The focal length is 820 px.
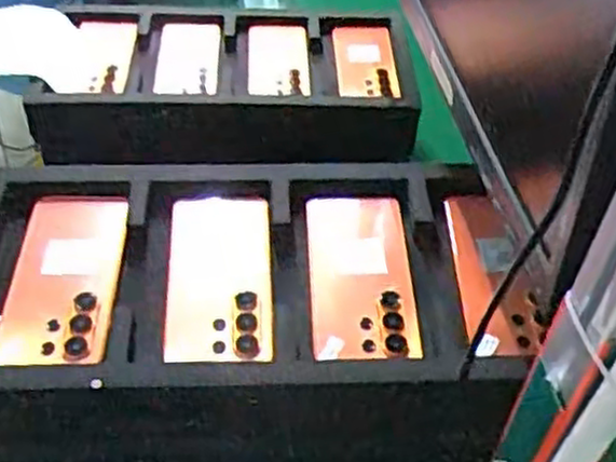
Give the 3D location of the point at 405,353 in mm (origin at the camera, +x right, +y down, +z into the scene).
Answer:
(70, 88, 592)

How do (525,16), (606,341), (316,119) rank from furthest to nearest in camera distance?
(525,16), (316,119), (606,341)

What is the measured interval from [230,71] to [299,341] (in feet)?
2.226

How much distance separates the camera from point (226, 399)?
0.568 m

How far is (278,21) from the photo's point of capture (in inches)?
47.05

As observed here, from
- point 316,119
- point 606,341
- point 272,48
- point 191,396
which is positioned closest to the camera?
point 606,341

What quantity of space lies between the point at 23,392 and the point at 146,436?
0.305 feet

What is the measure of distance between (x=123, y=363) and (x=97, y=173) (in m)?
0.206

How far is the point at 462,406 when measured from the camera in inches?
23.21

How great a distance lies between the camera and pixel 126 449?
23.78 inches

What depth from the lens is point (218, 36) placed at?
113.7cm

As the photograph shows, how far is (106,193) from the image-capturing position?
0.707 metres

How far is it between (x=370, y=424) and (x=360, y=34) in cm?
74.1

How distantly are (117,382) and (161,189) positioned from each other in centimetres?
20.5

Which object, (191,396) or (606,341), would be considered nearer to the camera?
(606,341)

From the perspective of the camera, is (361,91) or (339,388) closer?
(339,388)

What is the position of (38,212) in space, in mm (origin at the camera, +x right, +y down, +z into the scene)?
(-222, -16, 680)

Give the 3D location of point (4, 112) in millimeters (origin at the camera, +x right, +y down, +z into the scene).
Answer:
(-691, -270, 1887)

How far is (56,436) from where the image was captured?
1.929ft

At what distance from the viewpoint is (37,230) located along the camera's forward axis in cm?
67.0

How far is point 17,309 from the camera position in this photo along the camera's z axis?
60.8cm

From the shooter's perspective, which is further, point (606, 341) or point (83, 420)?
point (83, 420)

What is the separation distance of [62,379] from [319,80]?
2.369 feet
